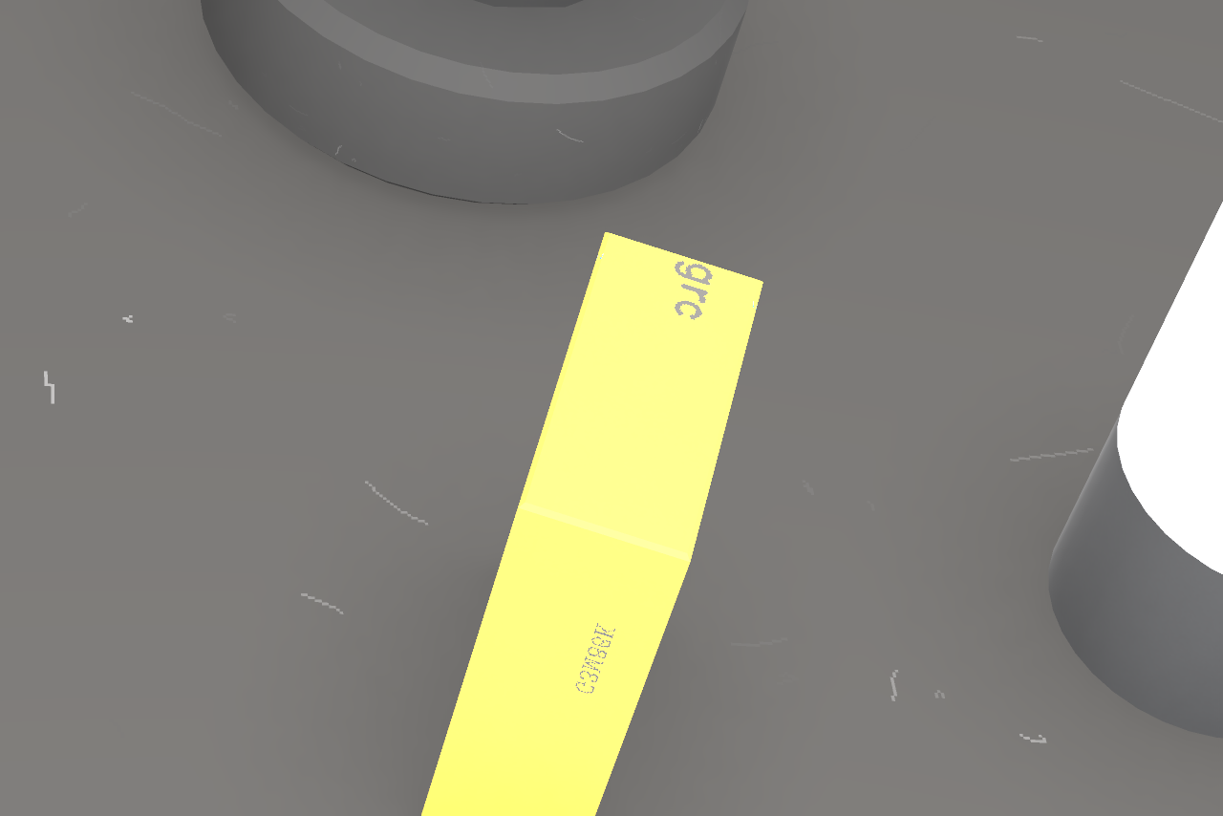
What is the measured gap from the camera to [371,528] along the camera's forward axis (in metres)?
0.619

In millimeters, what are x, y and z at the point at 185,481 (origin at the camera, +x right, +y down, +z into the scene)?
(-76, 13, 616)

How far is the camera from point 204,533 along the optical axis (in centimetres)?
60.9

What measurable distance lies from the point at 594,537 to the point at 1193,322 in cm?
13.0

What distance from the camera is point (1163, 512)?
605mm

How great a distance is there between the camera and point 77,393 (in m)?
0.625

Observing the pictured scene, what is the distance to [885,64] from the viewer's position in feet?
2.439

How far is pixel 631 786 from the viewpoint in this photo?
59.2 cm

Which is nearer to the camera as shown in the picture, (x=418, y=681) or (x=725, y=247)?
(x=418, y=681)

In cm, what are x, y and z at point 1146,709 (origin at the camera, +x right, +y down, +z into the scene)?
(9.8, 5.5, 63.0)

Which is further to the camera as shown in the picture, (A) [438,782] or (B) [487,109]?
(B) [487,109]

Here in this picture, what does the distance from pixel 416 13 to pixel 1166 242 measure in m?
0.171

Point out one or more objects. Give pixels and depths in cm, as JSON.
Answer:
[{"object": "box", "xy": [598, 536], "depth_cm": 51.6}]

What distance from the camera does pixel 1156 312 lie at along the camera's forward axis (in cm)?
70.8

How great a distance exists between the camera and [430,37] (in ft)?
2.168

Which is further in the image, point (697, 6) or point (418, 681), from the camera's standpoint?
point (697, 6)

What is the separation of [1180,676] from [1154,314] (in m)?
0.110
